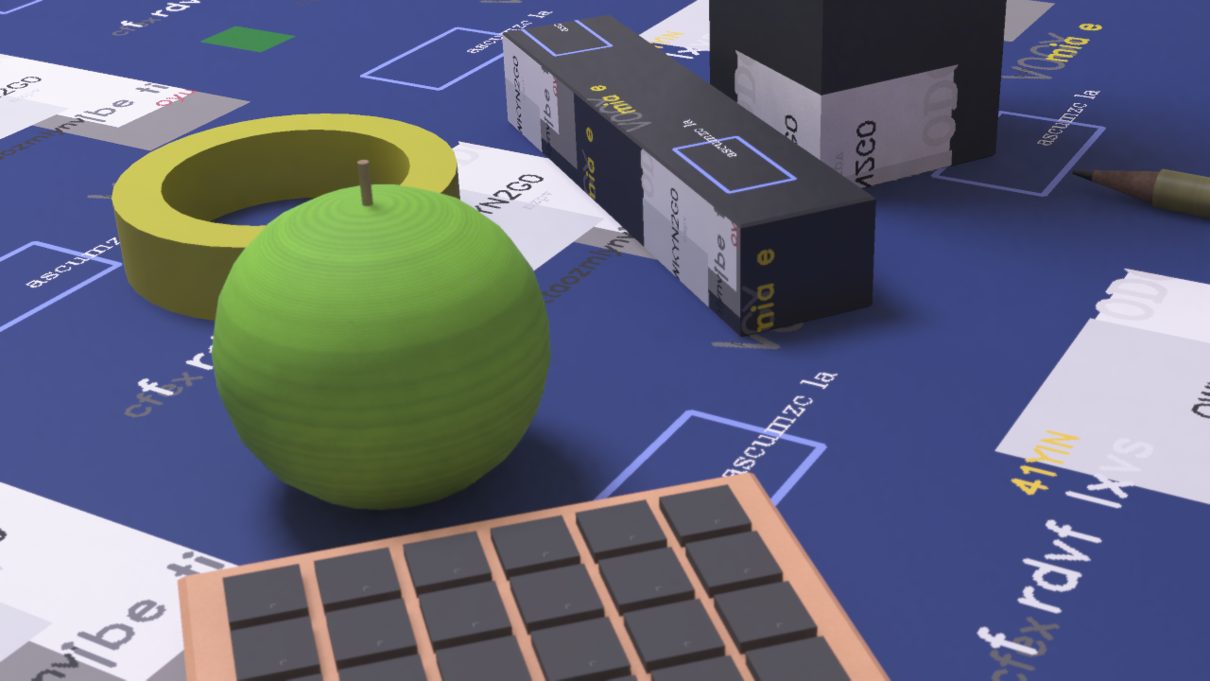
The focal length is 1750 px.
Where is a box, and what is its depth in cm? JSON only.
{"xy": [693, 175], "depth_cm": 50.0}
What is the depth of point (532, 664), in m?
0.340
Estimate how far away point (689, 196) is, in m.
0.496
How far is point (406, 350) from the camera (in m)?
0.374
